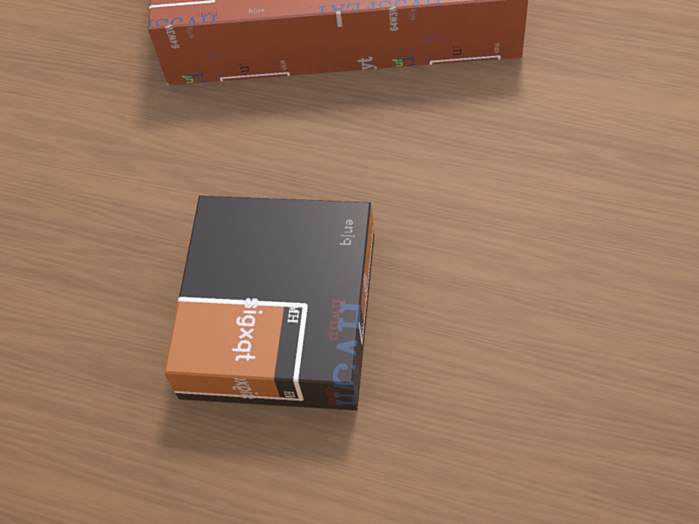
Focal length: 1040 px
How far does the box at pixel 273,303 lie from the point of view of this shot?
Approximately 40.5 centimeters.
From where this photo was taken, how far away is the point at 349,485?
Estimated at 39.5 centimeters.
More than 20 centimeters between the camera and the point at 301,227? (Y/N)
Y.
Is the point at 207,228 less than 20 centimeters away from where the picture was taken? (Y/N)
N.
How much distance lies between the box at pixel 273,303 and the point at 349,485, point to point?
It's about 7.6 centimeters.
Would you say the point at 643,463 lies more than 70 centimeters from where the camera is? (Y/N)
N.
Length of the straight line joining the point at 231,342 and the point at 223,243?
I get 4.5 centimeters.
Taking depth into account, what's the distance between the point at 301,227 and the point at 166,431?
approx 9.8 centimeters
